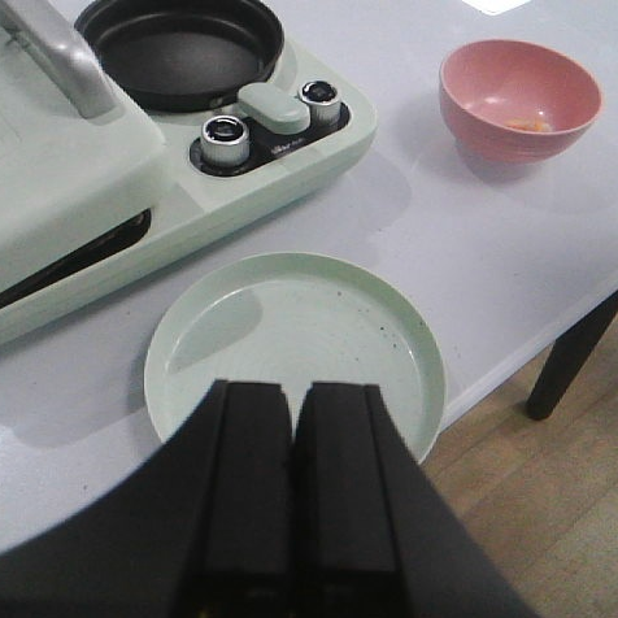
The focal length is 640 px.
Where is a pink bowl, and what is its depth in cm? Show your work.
Location: (519, 103)
Edges: (440, 101), (600, 101)
Size in pixels = 600 − 440 = 160 px
Actual size ≈ 13.4 cm
Depth = focal length × actual size ÷ size in pixels = 640 × 13.4 ÷ 160 = 53.6 cm
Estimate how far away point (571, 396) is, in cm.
133.3
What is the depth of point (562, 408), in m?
1.31
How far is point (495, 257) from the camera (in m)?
0.49
